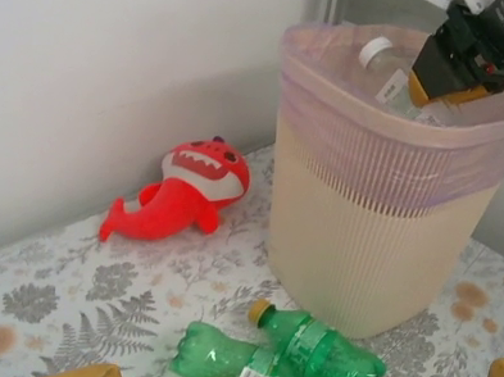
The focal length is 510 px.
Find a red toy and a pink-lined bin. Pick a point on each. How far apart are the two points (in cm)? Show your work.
Red toy: pixel (175, 189), depth ≈ 68.0 cm
Pink-lined bin: pixel (377, 225), depth ≈ 49.6 cm
Gap across the image ≈ 24.5 cm
Depth gap = 68.0 - 49.6 = 18.4 cm
Distance = sqrt(gap across the image^2 + depth gap^2) = sqrt(24.5^2 + 18.4^2) = 30.6 cm
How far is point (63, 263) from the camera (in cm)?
63.1
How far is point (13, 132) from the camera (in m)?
0.628
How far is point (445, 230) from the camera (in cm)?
51.9
